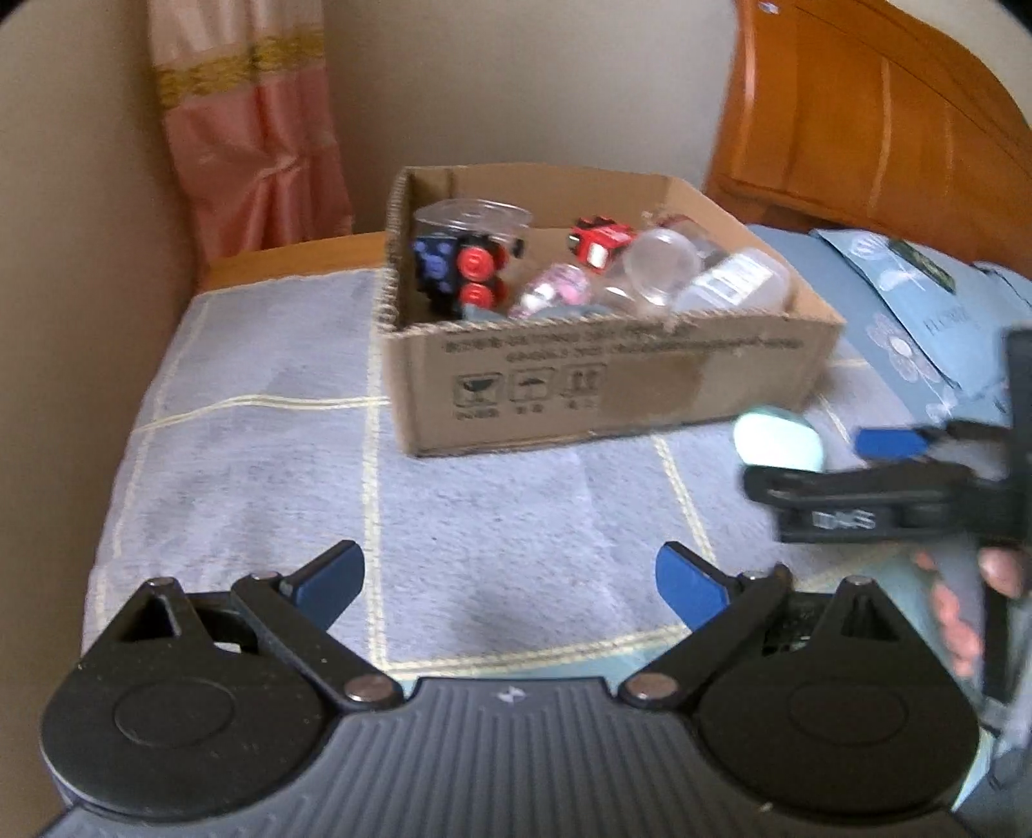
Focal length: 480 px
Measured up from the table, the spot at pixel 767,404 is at 1.7 cm.
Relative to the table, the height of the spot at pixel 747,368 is 4.6 cm.
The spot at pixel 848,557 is 0.0 cm above the table.
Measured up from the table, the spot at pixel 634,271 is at 3.9 cm.
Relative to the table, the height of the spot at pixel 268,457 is 0.0 cm.
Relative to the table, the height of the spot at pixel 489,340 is 7.0 cm.
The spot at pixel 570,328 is 7.4 cm above the table.
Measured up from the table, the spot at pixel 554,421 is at 1.8 cm.
